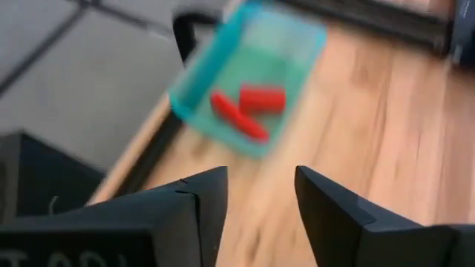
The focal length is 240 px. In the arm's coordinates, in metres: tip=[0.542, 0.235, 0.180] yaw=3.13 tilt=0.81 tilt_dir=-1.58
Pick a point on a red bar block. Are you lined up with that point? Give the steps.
Red bar block: pixel (261, 97)
Going straight down, the gripper lands at: (249, 224)
Offset right in the image: about 0.017 m
Offset up in the image: about 0.146 m
Image right, in the arm's axes = (cos(yaw), sin(yaw)) = (cos(3.13), sin(3.13)) = (-1.000, 0.012)
Image up, in the arm's axes = (-sin(yaw), cos(yaw)) = (-0.012, -1.000)
Move = offset right * image right + offset up * image up = 0.017 * (-1.000, 0.012) + 0.146 * (-0.012, -1.000) = (-0.019, -0.146) m
Target = tip + move = (0.542, 0.235) + (-0.019, -0.146) = (0.523, 0.089) m
Length of the move = sqrt((-0.019)^2 + (-0.146)^2) = 0.147 m
Lined up (within 0.02 m)? 0.147 >= 0.02, so no
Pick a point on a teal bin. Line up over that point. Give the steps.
Teal bin: pixel (263, 50)
Going straight down, the gripper lands at: (249, 224)
Offset right in the image: about 0.024 m
Offset up in the image: about 0.241 m
Image right, in the arm's axes = (cos(yaw), sin(yaw)) = (cos(3.13), sin(3.13)) = (-1.000, 0.012)
Image up, in the arm's axes = (-sin(yaw), cos(yaw)) = (-0.012, -1.000)
Move = offset right * image right + offset up * image up = 0.024 * (-1.000, 0.012) + 0.241 * (-0.012, -1.000) = (-0.027, -0.241) m
Target = tip + move = (0.542, 0.235) + (-0.027, -0.241) = (0.515, -0.006) m
Length of the move = sqrt((-0.027)^2 + (-0.241)^2) = 0.243 m
Already lined up (within 0.02 m)? 0.243 >= 0.02, so no
